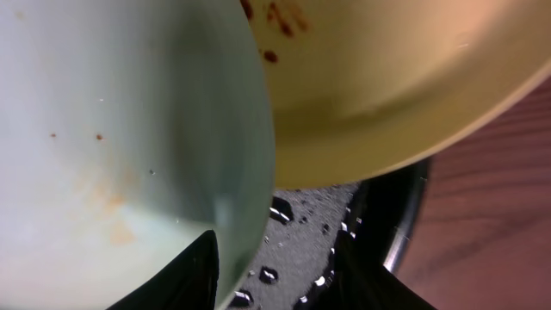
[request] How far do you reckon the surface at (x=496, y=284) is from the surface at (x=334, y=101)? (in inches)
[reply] 5.3 inches.
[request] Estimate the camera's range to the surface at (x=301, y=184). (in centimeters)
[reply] 11.5 centimeters.
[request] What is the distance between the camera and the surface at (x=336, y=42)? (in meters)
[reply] 0.111 meters.
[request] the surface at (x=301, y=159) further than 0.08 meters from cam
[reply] Yes.
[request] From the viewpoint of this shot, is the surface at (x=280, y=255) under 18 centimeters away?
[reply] Yes.
